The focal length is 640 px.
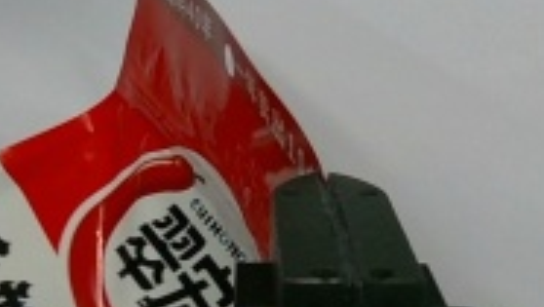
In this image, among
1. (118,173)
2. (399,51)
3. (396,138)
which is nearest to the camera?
(118,173)

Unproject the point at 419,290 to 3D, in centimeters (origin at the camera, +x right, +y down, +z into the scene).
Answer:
(1.9, 1.7, 7.9)

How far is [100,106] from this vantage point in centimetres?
23.4

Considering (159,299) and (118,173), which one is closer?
(159,299)

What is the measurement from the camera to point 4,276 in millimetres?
182

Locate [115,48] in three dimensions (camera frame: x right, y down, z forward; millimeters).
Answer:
(-64, -43, 263)

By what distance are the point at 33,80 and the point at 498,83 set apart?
18.9 cm

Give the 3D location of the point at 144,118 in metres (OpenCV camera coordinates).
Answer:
(-0.045, -0.012, 0.226)

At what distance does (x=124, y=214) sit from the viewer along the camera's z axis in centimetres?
20.1

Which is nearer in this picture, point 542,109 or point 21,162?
point 21,162

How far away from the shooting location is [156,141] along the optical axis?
0.22 meters

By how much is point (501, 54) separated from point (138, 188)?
6.78 inches

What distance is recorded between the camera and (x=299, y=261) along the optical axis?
8.5 cm

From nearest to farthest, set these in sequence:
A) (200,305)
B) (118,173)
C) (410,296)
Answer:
(410,296) → (200,305) → (118,173)

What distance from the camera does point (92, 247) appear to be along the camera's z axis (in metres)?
0.19

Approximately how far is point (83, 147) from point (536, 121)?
176mm

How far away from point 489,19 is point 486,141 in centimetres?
8.0

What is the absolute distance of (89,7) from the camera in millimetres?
279

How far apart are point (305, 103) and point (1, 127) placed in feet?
0.37

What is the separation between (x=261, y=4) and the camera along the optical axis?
11.45 inches

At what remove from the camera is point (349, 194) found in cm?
11.7

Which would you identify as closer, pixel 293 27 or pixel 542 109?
pixel 542 109

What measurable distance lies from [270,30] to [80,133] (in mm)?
98
